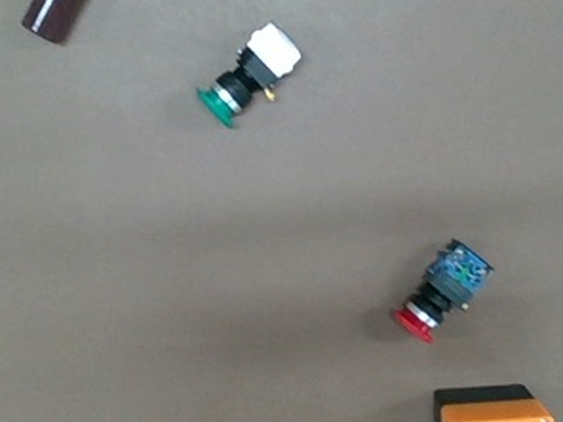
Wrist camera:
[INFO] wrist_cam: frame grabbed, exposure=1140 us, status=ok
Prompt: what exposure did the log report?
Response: 1140 us

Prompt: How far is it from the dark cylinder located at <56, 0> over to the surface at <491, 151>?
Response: About 345mm

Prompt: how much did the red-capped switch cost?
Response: Can't tell its price from the photo.

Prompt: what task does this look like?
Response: Probably picking up or sorting parts

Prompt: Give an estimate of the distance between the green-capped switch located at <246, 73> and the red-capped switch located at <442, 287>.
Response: About 219mm

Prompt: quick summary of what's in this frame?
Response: A plain grey-brown surface with two push-button switches, one green-capped and one red-capped, plus a dark cylindrical object and an orange-and-black object cut off at the edges.

